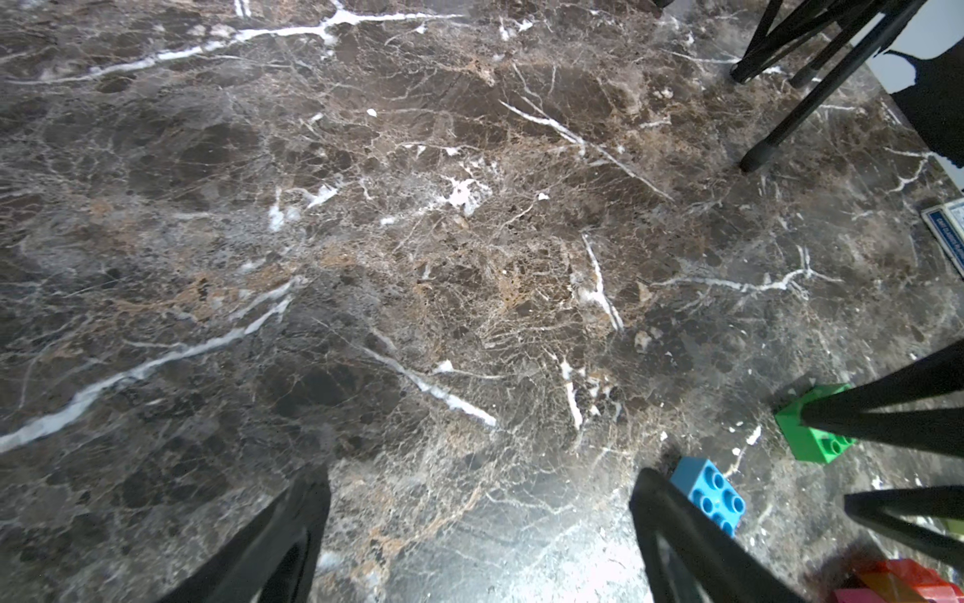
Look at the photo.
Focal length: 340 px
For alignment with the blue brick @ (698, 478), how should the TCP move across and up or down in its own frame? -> 132 mm right / 93 mm down.
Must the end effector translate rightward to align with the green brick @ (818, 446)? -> Yep.
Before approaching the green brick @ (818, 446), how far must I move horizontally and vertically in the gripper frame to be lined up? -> 236 mm right / 105 mm down.
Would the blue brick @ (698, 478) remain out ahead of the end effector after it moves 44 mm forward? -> Yep.
